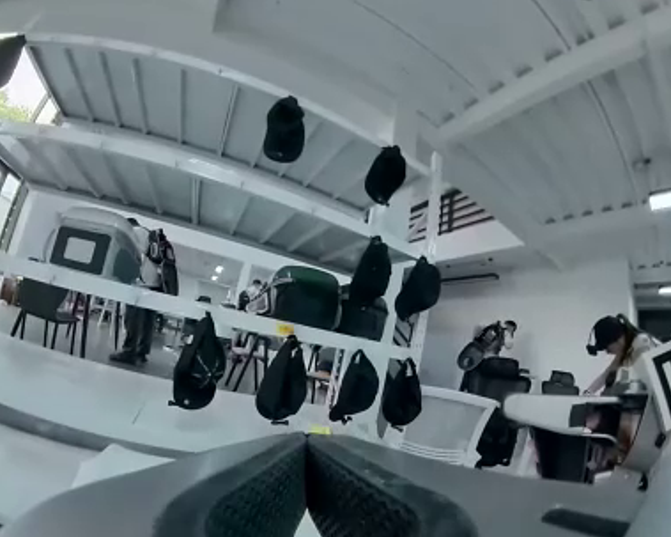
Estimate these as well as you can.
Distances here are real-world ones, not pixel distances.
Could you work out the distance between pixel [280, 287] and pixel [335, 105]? Approx. 1.44m.
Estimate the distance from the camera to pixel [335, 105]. Approx. 1.73m.
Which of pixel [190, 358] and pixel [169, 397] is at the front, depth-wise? Pixel [190, 358].
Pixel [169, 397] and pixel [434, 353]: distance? Approx. 4.83m.
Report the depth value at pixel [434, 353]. Approx. 4.79m.
